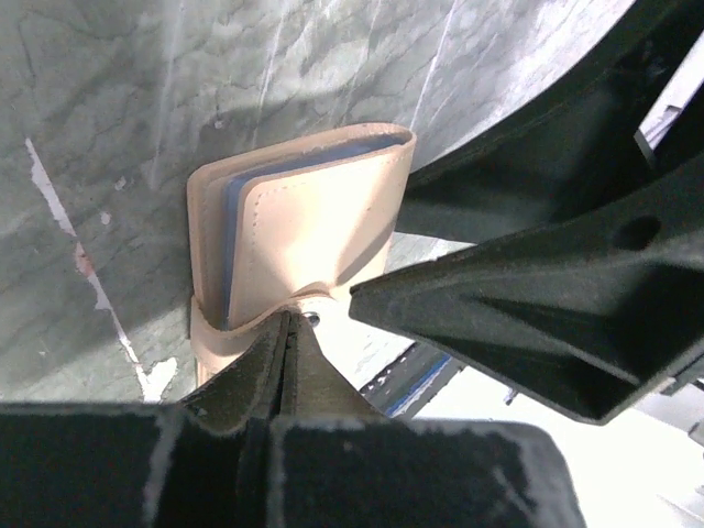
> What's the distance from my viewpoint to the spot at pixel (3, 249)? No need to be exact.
Its depth is about 9 cm.
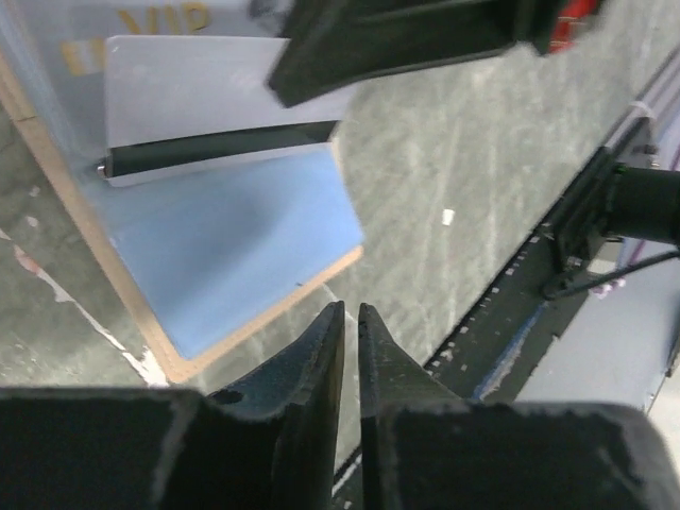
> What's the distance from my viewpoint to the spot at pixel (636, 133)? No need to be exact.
Its depth is about 42 cm.
